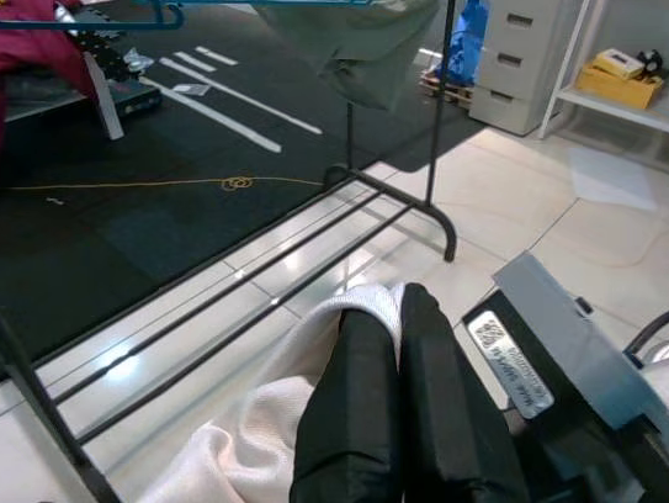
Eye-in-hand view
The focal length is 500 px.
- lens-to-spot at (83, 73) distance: 56.2 inches
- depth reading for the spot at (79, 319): 43.9 inches
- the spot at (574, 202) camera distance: 64.0 inches
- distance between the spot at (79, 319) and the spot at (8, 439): 10.5 inches
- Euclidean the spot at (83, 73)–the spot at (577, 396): 63.5 inches
